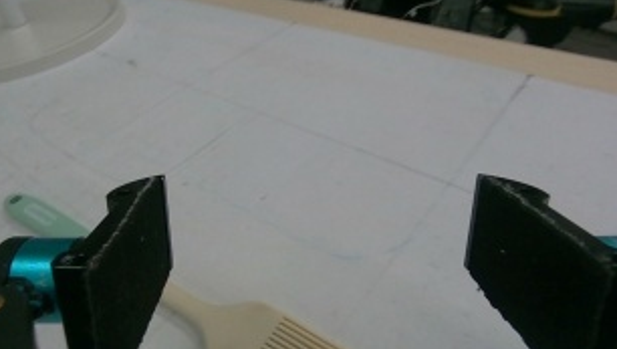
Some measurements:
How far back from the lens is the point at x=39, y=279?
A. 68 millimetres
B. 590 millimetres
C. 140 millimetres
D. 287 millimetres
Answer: A. 68 millimetres
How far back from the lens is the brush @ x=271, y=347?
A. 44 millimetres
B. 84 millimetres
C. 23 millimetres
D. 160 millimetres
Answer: D. 160 millimetres
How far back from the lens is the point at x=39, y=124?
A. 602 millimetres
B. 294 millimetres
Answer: B. 294 millimetres
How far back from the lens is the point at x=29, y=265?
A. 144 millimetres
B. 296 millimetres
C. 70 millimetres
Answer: C. 70 millimetres
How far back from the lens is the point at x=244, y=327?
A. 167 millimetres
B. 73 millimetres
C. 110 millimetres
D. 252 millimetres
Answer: A. 167 millimetres
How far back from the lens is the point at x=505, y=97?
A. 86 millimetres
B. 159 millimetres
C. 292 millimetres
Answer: C. 292 millimetres
